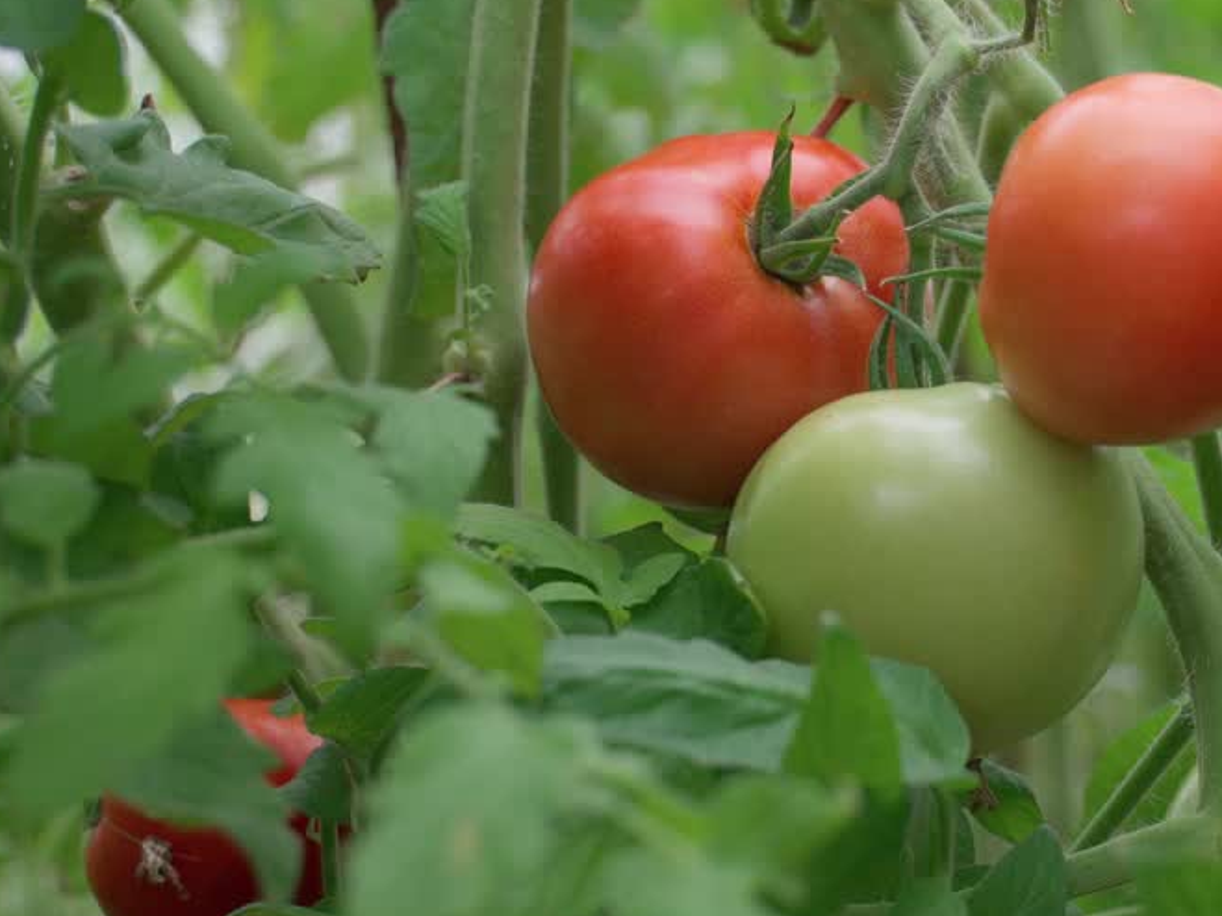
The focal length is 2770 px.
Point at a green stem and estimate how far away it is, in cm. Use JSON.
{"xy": [505, 147], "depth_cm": 53.9}
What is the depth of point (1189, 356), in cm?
43.9
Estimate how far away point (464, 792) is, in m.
0.313
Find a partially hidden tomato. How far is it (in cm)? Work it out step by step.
Location: (948, 546)
Edges: (750, 475), (1130, 612)
Span in pixels = sqrt((1130 - 750)^2 + (612 - 475)^2) = 404 px
True span: about 6.6 cm
Distance from the camera = focal length * true span / span in pixels = 2770 * 6.6 / 404 = 45.3 cm
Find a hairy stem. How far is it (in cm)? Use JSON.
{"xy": [553, 199], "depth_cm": 60.5}
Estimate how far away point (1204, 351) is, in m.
0.439
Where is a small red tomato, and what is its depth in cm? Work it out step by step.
Location: (700, 316)
Edges: (581, 449), (842, 149)
Span in pixels = sqrt((842 - 581)^2 + (449 - 149)^2) = 398 px
True span: about 7.0 cm
Distance from the camera = focal length * true span / span in pixels = 2770 * 7.0 / 398 = 48.7 cm
